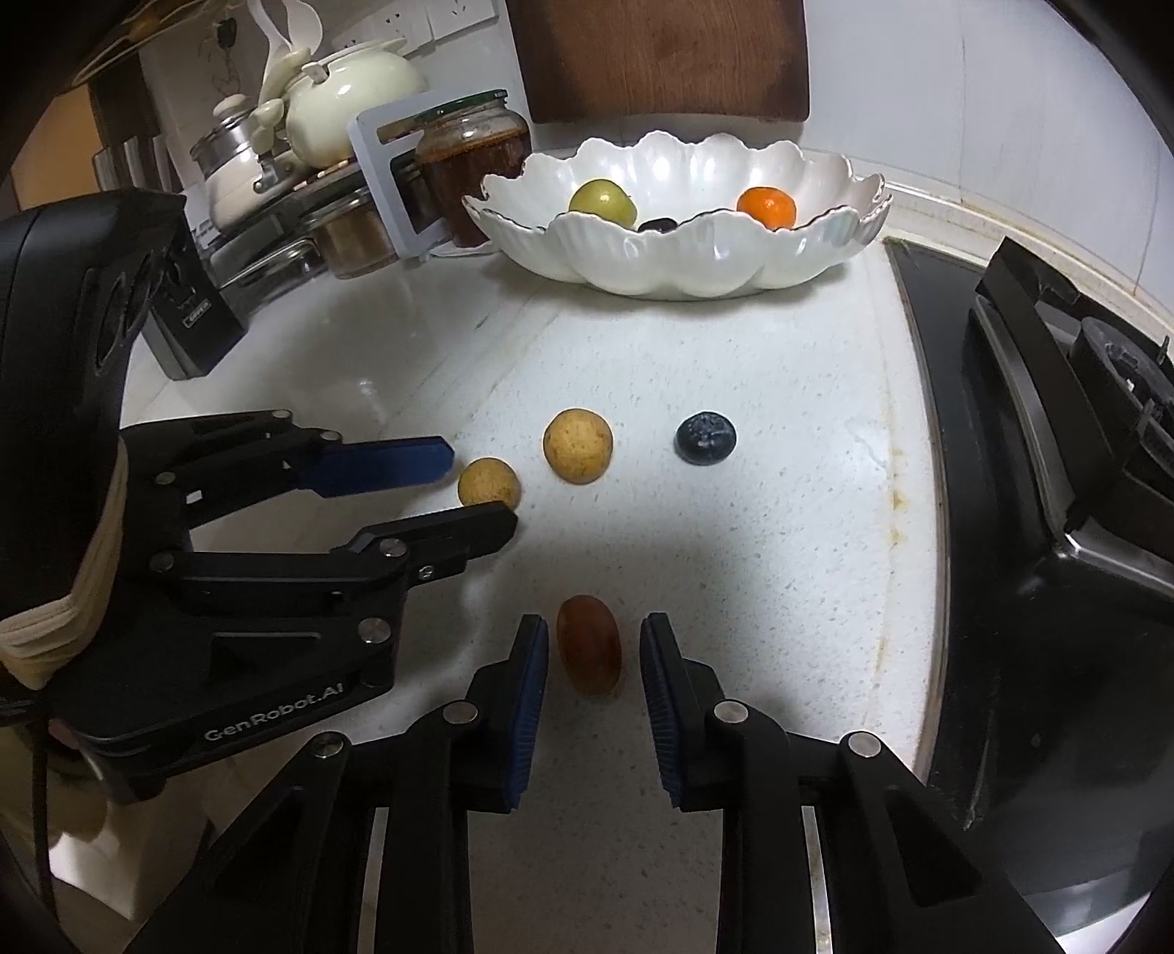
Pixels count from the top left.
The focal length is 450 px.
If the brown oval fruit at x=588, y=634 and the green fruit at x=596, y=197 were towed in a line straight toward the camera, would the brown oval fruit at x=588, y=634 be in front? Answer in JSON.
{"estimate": "yes"}

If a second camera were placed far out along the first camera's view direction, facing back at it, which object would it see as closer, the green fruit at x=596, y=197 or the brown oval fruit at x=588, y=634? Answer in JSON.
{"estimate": "the green fruit"}

